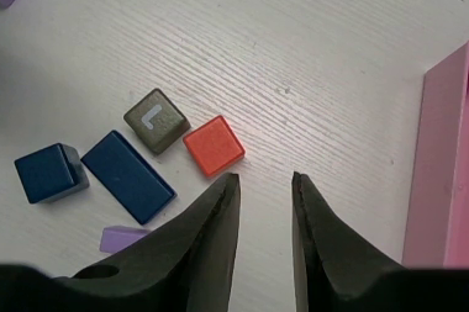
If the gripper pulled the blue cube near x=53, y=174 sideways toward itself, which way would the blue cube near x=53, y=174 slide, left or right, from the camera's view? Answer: right
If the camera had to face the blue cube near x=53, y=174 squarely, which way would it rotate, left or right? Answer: left
